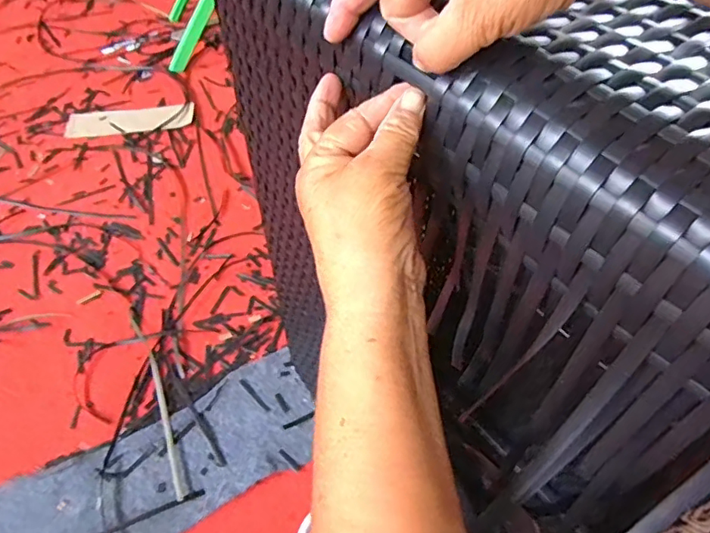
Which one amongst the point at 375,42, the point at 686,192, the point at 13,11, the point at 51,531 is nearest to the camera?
the point at 686,192

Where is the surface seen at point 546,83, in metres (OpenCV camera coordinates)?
(0.086, -0.082, 0.242)

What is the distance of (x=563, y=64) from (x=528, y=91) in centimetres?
2.6

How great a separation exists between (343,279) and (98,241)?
1003 mm

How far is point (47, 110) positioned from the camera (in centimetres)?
139.3

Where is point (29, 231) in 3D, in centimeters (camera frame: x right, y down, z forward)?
(-67.0, -7.2, 111.2)

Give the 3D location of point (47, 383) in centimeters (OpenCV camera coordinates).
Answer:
(-51.1, 19.4, 89.8)

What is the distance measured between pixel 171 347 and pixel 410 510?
0.785 meters

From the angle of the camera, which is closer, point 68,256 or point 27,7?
point 68,256

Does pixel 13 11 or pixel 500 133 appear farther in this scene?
pixel 13 11

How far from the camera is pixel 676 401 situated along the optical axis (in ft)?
0.778

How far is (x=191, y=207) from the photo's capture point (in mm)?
1169

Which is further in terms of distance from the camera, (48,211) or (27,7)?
(27,7)

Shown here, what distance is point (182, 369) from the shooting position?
91.2 centimetres

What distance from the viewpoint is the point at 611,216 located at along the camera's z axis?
22.2 centimetres

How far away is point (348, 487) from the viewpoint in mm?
234

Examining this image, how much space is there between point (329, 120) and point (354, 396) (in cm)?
17.0

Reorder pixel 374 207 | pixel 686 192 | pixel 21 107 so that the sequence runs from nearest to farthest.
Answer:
pixel 686 192
pixel 374 207
pixel 21 107

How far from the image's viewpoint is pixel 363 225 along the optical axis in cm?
24.8

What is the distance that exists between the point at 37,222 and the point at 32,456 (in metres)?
0.517

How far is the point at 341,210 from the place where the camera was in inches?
9.97

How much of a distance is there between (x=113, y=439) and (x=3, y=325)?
1.078ft

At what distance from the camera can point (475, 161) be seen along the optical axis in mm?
267
